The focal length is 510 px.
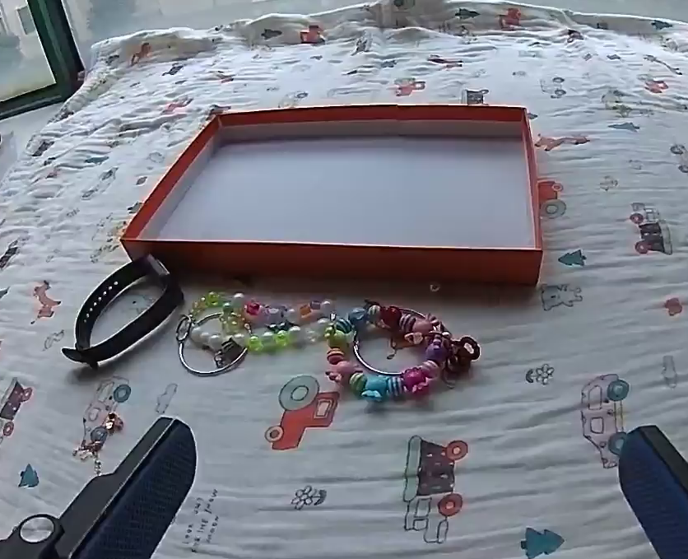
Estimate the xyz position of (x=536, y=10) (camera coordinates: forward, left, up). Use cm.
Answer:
(58.9, -25.5, 37.2)

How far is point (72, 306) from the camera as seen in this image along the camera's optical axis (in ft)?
1.18

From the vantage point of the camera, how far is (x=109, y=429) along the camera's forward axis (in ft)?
0.90

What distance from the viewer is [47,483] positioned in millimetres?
250

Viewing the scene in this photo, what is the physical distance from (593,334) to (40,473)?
1.129ft

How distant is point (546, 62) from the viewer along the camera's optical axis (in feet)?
1.71

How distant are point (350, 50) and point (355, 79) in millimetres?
88

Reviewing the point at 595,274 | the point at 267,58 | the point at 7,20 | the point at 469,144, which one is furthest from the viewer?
the point at 7,20

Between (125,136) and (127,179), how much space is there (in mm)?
111

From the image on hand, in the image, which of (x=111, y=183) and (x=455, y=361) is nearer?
(x=455, y=361)

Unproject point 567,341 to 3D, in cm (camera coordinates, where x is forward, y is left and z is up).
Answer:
(26.5, -12.6, -3.6)

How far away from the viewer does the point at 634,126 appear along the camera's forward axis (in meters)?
0.41

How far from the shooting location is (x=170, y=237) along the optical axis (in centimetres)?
39.7

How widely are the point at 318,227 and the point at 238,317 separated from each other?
96 mm

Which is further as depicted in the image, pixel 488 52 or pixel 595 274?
pixel 488 52

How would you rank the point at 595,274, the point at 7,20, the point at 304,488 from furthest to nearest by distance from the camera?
the point at 7,20
the point at 595,274
the point at 304,488

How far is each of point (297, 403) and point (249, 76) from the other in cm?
47.3

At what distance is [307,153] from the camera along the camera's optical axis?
448 mm

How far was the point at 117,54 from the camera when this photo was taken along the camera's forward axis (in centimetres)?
69.6

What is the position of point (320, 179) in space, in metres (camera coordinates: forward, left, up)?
(0.415, 0.020, 0.083)

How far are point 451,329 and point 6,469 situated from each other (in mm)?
301

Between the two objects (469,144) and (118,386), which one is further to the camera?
(469,144)

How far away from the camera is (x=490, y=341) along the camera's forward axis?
0.907 feet
